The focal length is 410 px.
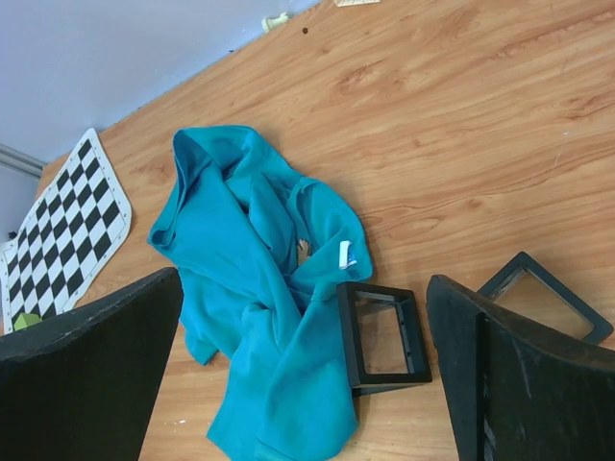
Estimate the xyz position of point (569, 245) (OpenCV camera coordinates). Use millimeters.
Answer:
(180, 10, 277)

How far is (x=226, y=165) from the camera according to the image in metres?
0.491

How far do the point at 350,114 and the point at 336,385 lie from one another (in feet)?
0.886

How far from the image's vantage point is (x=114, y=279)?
58.7cm

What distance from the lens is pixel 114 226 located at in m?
0.633

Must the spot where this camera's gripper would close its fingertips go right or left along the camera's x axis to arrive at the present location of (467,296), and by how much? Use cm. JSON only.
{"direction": "right", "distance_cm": 4.5}

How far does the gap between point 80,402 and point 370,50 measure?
0.444 metres

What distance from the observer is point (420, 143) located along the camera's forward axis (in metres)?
0.373

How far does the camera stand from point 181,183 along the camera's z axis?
1.695ft

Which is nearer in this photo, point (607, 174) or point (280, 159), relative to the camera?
point (607, 174)

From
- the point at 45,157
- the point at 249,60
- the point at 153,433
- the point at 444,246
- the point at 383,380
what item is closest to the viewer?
the point at 383,380

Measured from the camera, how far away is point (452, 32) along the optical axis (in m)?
0.393

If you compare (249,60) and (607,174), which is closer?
(607,174)

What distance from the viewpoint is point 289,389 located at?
0.312m

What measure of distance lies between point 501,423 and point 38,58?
2.579 feet

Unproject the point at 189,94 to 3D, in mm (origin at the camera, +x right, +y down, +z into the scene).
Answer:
(-181, -210, 639)

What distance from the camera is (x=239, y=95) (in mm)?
561

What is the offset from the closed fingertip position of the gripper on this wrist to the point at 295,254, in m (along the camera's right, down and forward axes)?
(-0.009, 0.006, 0.245)

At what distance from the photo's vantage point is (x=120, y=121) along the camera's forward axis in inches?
29.49

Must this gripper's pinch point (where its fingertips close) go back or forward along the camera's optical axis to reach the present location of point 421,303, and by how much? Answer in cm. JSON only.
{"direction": "forward", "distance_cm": 17.2}

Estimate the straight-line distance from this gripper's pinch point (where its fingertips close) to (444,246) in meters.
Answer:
0.211

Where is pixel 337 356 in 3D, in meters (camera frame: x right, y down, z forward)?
(0.023, 0.096, 0.314)

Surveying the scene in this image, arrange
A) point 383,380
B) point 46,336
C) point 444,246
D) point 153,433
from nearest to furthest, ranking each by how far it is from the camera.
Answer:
point 46,336
point 383,380
point 444,246
point 153,433

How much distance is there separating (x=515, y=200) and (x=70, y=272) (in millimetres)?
649

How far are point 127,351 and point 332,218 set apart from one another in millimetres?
287

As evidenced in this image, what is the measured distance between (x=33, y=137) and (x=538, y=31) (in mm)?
892

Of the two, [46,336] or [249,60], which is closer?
[46,336]
